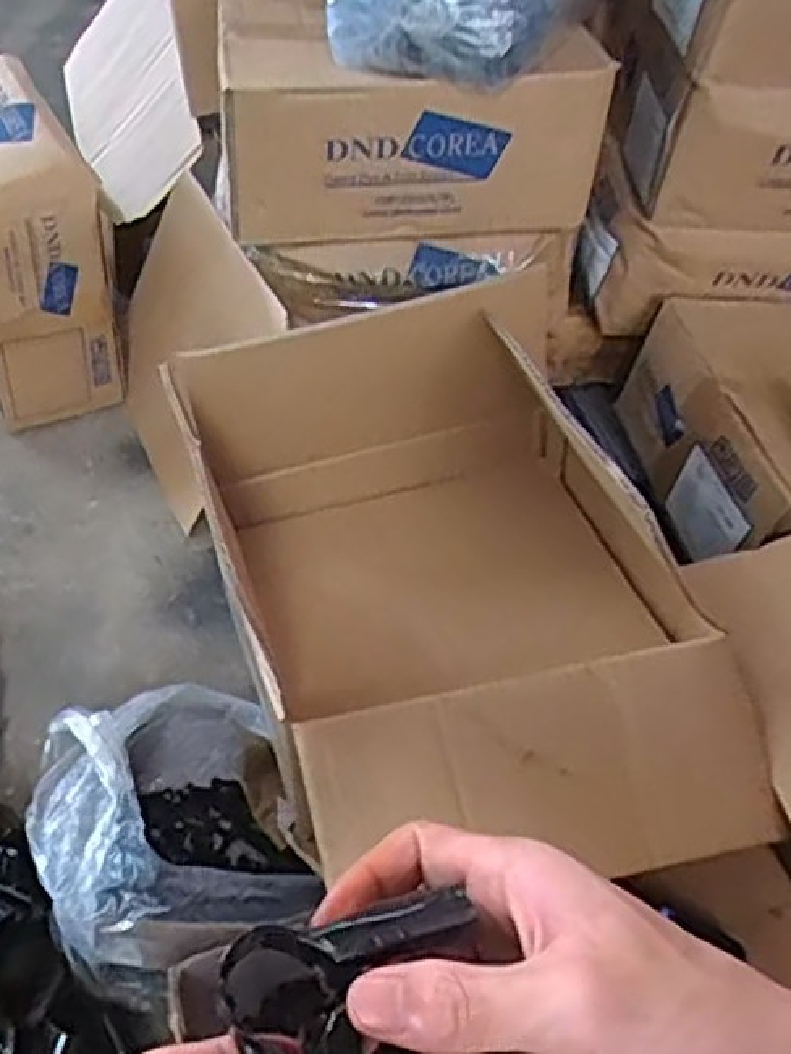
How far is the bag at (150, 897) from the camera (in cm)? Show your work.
Endpoints: (64, 710), (163, 1011)
Actual size ≈ 23.2 cm
Size in pixels = √((163 − 64)² + (1011 − 710)²) = 317 px
Focal length ≈ 980 px
Depth = focal length × actual size ÷ size in pixels = 980 × 23.2 ÷ 317 = 71.7 cm
